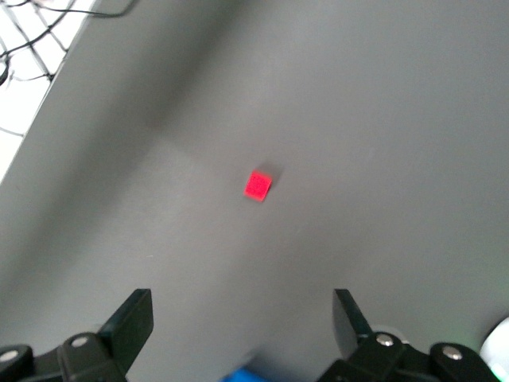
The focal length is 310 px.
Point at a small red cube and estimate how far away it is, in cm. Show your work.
Position in the image: (258, 183)
Edge pixels: (253, 198), (263, 173)
Size in pixels = √((263 − 253)² + (198 − 173)²) = 27 px
Real size ≈ 5.0 cm
Depth = focal length × real size ÷ size in pixels = 310 × 5.0 ÷ 27 = 57.4 cm
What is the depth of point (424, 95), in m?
0.50
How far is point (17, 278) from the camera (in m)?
0.63
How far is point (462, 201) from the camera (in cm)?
54.4
